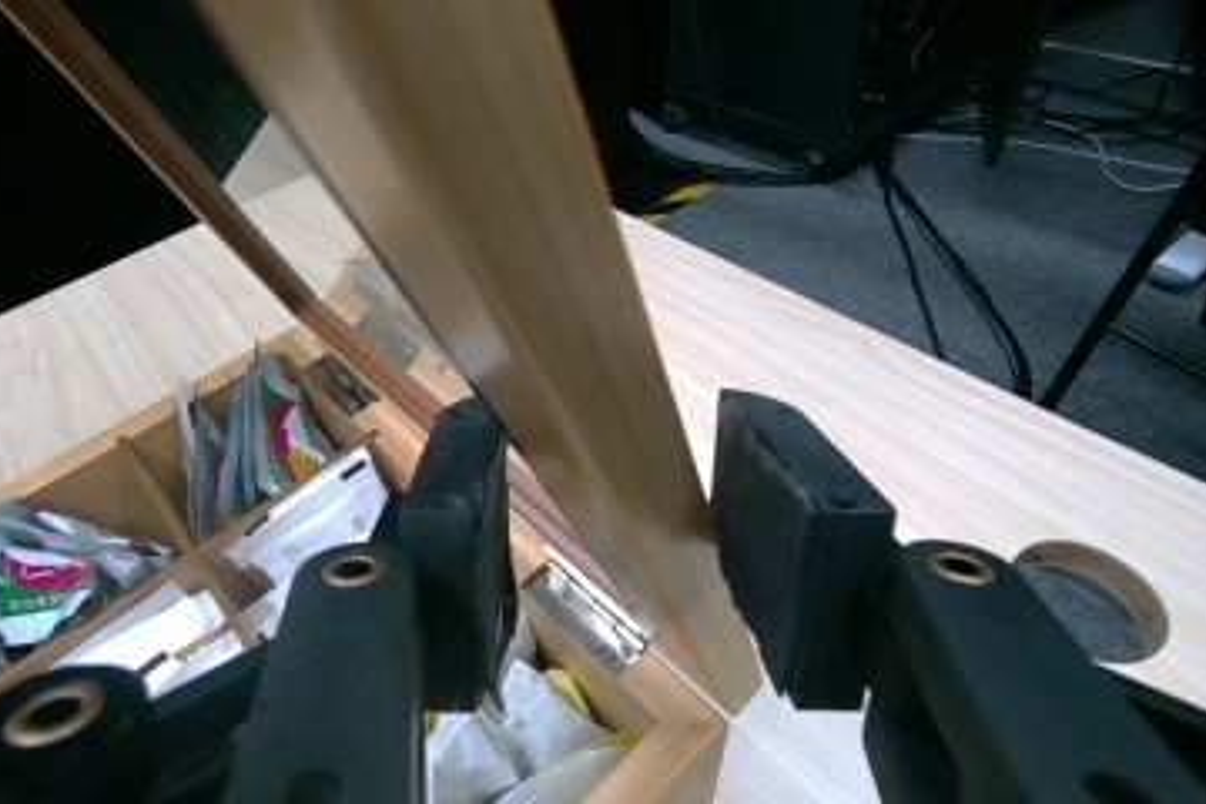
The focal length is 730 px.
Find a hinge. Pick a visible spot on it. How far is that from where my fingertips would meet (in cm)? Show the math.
Where the fingertips would meet: at (605, 443), depth ≈ 11.2 cm
Hinge: at (591, 621), depth ≈ 20.2 cm
Forward = object depth - fingertip depth = 20.2 - 11.2 = 9.0 cm
Right of the fingertips ≈ 0.3 cm
Down from the fingertips ≈ 5.5 cm
Total distance = sqrt(forward^2 + right^2 + down^2) = sqrt(9.0^2 + 0.3^2 + 5.5^2) = 10.6 cm
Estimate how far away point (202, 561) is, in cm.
22.8
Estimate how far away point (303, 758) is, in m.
0.047
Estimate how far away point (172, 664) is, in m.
0.217
